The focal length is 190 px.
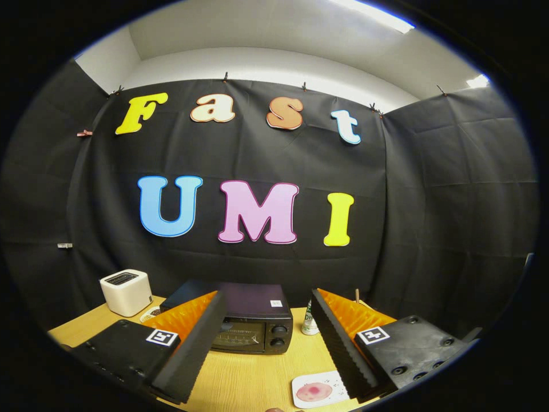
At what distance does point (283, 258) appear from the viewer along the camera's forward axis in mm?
878

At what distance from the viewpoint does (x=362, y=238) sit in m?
1.00

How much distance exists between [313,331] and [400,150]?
129.0 cm

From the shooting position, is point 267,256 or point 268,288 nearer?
point 268,288

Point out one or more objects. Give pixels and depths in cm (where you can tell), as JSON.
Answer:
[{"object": "white toaster", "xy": [126, 292], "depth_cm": 43.1}, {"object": "small white plate", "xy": [299, 399]}, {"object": "wooden table", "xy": [243, 380]}, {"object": "oven", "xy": [249, 324], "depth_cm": 35.1}, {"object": "small bottle", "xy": [309, 323], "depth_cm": 49.3}]

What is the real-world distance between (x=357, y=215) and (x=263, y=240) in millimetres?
559

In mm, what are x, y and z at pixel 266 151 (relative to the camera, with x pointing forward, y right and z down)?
(921, -41, -321)

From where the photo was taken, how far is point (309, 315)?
0.50 meters

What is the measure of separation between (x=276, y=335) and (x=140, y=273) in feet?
2.05

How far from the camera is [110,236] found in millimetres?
674

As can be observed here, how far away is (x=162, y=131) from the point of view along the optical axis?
79.0 cm

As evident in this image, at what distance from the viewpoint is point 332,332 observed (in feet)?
0.27

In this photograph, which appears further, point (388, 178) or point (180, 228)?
point (388, 178)

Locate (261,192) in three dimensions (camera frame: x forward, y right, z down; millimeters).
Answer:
(890, -64, -74)

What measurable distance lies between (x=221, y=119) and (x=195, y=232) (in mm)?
678

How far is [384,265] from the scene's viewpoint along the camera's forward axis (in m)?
0.96

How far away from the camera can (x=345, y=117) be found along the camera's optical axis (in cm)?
109.1

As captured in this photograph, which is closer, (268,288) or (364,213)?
(268,288)
